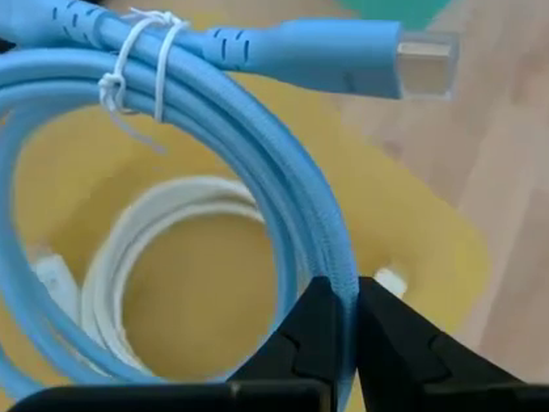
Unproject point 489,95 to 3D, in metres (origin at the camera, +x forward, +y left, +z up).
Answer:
(0.285, -0.149, 0.077)

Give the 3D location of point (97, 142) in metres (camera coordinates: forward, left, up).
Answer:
(0.225, 0.090, 0.032)

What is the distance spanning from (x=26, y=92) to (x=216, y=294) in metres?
0.136

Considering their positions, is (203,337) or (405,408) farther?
(203,337)

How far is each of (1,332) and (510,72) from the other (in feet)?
1.127

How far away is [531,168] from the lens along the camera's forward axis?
0.900 ft

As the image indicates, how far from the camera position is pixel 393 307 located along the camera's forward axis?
3.32 inches

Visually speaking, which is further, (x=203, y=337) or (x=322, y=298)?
(x=203, y=337)

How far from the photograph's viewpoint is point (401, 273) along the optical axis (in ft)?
0.776

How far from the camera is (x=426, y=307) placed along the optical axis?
23.3 centimetres

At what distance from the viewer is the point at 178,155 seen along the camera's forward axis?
0.229m

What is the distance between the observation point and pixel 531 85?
295 millimetres

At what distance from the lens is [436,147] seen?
26.6 cm

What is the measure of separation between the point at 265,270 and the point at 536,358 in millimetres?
170

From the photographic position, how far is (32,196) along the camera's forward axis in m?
0.213

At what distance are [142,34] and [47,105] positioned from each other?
0.032 metres

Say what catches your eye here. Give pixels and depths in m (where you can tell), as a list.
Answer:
- white coiled cable (129, 293)
- yellow bin (430, 240): 0.246 m
- blue coil (271, 148): 0.091 m
- white twist tie (160, 75)

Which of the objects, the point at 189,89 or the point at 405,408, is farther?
the point at 189,89
